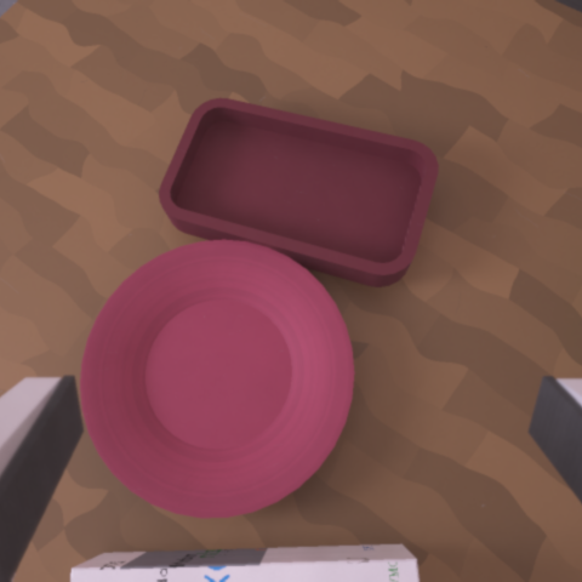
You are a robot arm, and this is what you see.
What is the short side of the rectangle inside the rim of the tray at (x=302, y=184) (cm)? 7.5cm
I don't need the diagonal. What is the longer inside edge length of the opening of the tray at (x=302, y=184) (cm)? 14.3cm
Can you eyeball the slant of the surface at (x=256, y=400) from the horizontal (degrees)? 0°
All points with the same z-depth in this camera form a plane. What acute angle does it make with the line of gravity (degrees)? 72°
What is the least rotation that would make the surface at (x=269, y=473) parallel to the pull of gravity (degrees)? 70°
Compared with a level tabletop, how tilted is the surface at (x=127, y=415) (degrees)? 23°
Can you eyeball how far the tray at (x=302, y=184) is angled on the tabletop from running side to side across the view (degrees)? 18°
